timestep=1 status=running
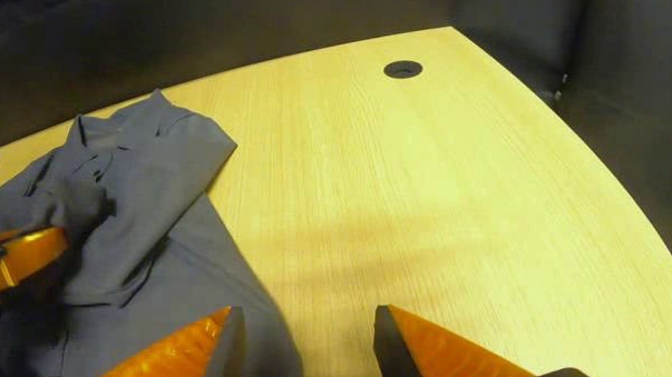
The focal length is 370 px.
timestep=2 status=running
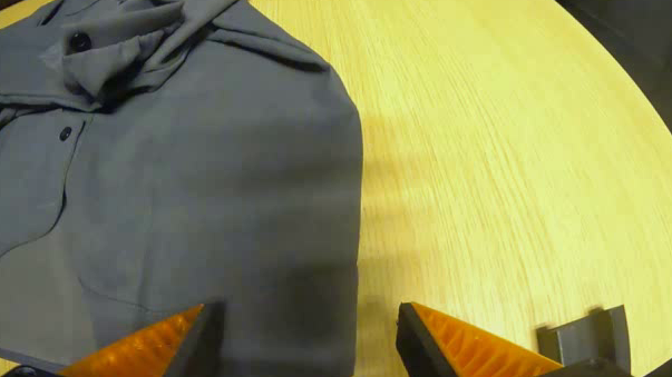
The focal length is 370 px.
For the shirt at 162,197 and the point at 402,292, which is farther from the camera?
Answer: the shirt at 162,197
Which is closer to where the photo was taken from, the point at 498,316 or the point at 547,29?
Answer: the point at 498,316
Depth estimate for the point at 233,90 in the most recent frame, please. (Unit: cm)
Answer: around 25.0 cm
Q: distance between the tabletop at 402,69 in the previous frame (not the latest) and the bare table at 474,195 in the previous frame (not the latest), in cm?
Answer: around 26.0 cm
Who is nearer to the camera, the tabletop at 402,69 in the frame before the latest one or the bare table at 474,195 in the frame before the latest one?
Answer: the bare table
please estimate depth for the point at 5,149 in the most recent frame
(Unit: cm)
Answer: around 23.0 cm
